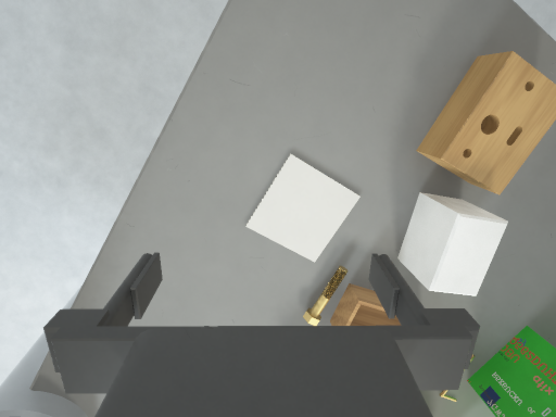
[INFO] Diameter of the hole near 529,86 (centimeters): 0.6
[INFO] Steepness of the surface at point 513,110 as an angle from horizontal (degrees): 0
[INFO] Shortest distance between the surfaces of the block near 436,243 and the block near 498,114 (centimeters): 1.3
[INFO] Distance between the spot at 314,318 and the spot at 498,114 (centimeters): 18.5
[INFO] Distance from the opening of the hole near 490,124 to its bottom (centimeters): 1.1
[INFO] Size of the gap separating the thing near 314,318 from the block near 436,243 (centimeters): 4.1
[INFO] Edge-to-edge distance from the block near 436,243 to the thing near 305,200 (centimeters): 4.4
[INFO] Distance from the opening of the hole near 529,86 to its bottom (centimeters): 0.4
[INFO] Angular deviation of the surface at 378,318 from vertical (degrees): 90
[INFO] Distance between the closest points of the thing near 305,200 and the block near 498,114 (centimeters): 5.0
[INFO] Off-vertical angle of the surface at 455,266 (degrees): 90
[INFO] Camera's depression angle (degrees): 70
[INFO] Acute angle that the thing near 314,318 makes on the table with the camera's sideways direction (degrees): 61
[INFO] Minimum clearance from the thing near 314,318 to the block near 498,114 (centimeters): 10.0
